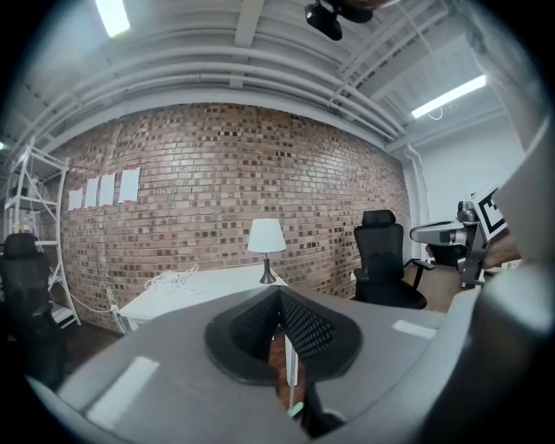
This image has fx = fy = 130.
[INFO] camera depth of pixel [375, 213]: 1.183 m
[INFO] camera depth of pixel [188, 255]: 0.901 m
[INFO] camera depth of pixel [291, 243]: 1.186 m
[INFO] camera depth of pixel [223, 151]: 1.022 m
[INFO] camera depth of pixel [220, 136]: 1.017 m
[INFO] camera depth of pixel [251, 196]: 1.087 m
